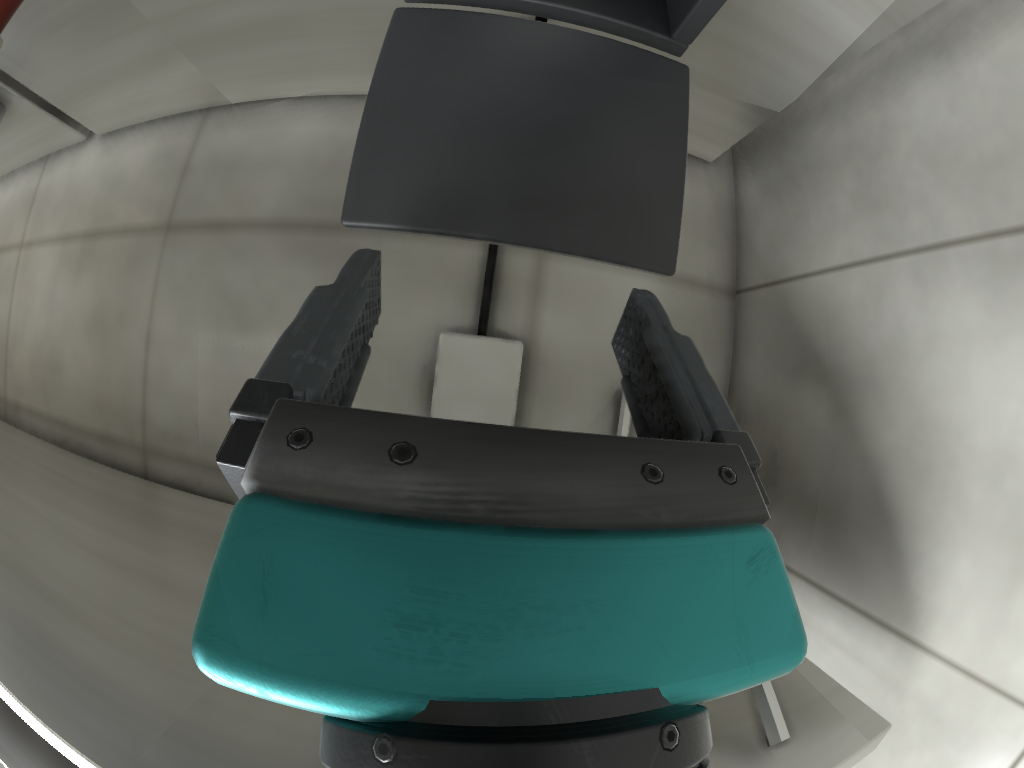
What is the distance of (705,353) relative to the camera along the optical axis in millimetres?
379

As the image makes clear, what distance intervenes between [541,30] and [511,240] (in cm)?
10.9

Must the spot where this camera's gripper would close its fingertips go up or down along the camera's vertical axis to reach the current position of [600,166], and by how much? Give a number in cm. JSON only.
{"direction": "up", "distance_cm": 6.1}

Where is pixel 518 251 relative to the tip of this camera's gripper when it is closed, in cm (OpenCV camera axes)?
(0.9, -8.7, 19.9)

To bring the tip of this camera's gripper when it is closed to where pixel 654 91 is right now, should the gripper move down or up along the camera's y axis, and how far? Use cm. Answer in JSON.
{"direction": "up", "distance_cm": 10.6}

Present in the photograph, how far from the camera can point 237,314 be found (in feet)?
1.035

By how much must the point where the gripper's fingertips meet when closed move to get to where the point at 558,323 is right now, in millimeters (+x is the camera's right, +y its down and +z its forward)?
(45, -22, 207)

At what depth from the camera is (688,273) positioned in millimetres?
373

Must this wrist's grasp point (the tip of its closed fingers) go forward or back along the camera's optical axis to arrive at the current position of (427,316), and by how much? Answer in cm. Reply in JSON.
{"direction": "forward", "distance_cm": 19.1}

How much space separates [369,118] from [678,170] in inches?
5.51

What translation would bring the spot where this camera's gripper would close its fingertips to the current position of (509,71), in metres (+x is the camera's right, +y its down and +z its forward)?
(0.002, -0.104, -0.011)

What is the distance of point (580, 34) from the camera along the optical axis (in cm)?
13.7

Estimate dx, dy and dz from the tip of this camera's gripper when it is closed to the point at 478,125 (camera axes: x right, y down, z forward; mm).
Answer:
(-11, -76, -6)

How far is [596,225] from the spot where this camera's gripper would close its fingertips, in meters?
0.052

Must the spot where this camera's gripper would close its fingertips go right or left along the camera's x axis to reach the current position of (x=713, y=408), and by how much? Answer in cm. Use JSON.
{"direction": "right", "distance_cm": 5.8}

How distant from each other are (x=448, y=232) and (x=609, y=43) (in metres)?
0.125

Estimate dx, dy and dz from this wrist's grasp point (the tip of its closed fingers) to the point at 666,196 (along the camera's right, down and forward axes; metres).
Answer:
(0.073, -0.052, 0.009)

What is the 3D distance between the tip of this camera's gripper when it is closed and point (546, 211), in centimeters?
4.2

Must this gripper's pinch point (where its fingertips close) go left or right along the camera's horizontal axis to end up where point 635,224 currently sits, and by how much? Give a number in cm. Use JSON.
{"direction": "right", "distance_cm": 5.7}

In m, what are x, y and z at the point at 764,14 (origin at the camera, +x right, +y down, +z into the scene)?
(0.173, -0.253, 0.149)
